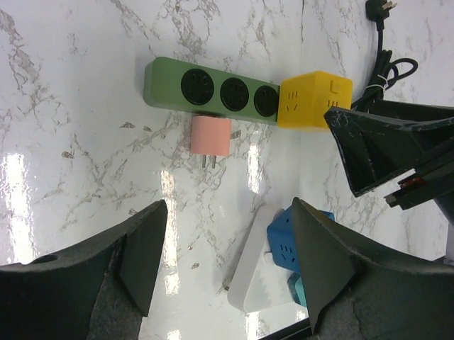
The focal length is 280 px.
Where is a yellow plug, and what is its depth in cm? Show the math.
Position in the image: (308, 95)
Endpoints: (279, 97), (350, 103)
Apparent span = sqrt((350 - 279)**2 + (103 - 97)**2) = 71 px
True span ~ 8.1 cm
Depth = focal length * true span / apparent span = 280 * 8.1 / 71 = 31.9 cm
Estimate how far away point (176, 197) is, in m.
0.320
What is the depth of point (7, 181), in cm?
24.0
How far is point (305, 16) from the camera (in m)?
0.389
